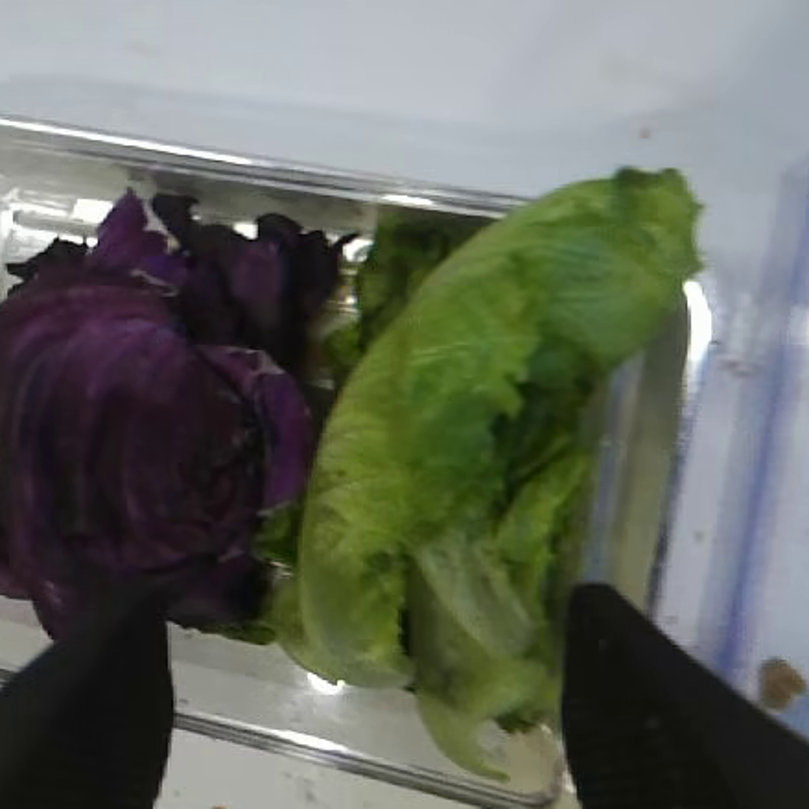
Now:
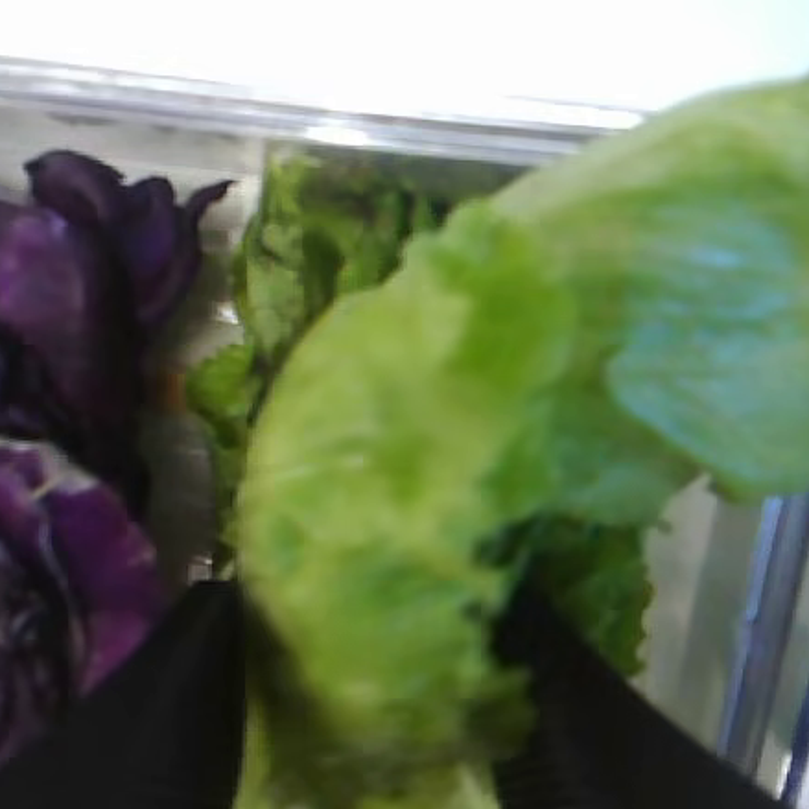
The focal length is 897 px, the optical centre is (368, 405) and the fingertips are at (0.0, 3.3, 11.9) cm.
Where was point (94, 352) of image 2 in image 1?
[282, 317]
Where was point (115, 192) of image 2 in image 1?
[297, 236]
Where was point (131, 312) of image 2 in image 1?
[300, 299]
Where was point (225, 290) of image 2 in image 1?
[348, 292]
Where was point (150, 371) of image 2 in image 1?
[305, 335]
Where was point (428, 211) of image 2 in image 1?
[454, 244]
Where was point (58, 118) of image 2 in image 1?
[270, 197]
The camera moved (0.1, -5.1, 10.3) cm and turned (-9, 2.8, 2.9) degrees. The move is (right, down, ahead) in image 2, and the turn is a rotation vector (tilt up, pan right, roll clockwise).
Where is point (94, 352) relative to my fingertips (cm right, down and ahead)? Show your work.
Same point in image 1: (282, 317)
Lens distortion: small
With the camera's turn undone = (282, 317) rotated by (9, -2.8, -2.9) degrees = (226, 176)
Disparity in y = 176 - 352 = -176 px
Pixels from centre = 176 - 405 = -229 px
Depth = (focal length * move down - pixels from centre * move ahead) / disparity = (897 * (-5.1) - (-229) * 10.3) / (-176) = (-4574.7 - (-2358.7)) / (-176) = -2216 / (-176) = 12.6 cm
Right of the camera = (x - centre x) * depth / focal length = (94 - 368) * 12.6 / 897 = -3.8 cm
Down from the camera = (y - centre y) * depth / focal length = (352 - 405) * 12.6 / 897 = -0.7 cm
From the fingertips = (right, down, depth) - fingertips = (-3.8, -0.7, 12.6) - (0.0, 3.3, 11.9) = (-3.8, -4.0, 0.7) cm
Between the fingers? no
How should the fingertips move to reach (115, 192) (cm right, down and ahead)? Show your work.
Same point in image 1: (297, 236)
Lens distortion: small
With the camera's turn undone = (297, 236) rotated by (9, -2.8, -2.9) degrees = (236, 88)
Disparity in x = 236 - 115 = 121 px
Pixels from centre = 236 - 368 = -132 px
Depth = (focal length * move right - pixels from centre * move ahead) / disparity = (897 * 0.1 - (-132) * 10.3) / 121 = (89.7 - (-1359.6)) / 121 = 1449.3 / 121 = 12.0 cm
Right of the camera = (x - centre x) * depth / focal length = (115 - 368) * 12.0 / 897 = -3.4 cm
Down from the camera = (y - centre y) * depth / focal length = (192 - 405) * 12.0 / 897 = -2.8 cm
From the fingertips = (right, down, depth) - fingertips = (-3.4, -2.8, 12.0) - (0.0, 3.3, 11.9) = (-3.4, -6.1, 0.1) cm
Between the fingers? no
